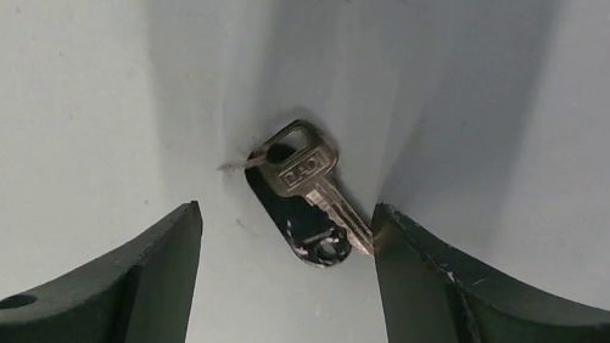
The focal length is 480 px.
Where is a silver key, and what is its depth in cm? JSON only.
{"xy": [305, 174], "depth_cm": 14.8}
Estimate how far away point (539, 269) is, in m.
0.141
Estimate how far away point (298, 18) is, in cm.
13.3
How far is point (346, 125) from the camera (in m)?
0.142
